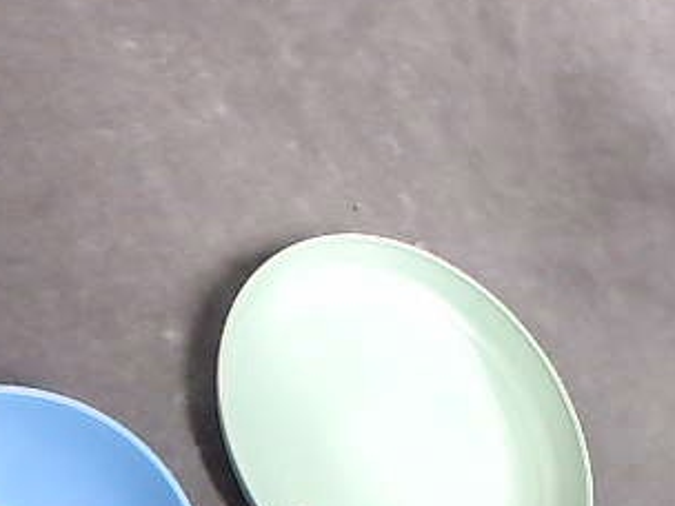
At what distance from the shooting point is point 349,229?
544mm

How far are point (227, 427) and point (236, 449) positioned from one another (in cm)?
1.0

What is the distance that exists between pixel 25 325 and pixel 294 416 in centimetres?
12.4

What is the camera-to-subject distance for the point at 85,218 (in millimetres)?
458

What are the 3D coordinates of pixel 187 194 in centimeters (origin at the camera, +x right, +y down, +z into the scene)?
(-7.5, -2.9, 49.9)

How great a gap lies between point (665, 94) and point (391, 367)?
415mm

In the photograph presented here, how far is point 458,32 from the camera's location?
0.702m

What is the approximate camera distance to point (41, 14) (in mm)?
514

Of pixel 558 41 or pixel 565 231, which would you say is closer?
pixel 565 231

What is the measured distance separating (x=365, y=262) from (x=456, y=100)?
189 mm

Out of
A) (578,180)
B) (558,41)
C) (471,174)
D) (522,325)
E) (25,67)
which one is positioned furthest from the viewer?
(558,41)

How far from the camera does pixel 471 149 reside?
0.637 meters

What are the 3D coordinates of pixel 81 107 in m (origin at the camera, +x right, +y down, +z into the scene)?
(-0.126, -0.072, 0.494)

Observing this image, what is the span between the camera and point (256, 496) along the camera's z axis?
401mm

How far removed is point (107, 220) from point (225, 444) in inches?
4.70

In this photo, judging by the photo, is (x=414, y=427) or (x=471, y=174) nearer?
(x=414, y=427)

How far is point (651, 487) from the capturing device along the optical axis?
55.2cm

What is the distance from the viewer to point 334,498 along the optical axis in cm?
43.7

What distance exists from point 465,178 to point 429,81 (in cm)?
7.6

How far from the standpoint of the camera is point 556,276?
611 millimetres

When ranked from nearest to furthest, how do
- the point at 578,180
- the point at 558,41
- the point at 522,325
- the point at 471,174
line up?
the point at 522,325, the point at 471,174, the point at 578,180, the point at 558,41

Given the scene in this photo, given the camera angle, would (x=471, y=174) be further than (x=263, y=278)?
Yes

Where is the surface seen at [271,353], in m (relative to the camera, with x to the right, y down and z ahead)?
(-0.030, 0.046, 0.457)
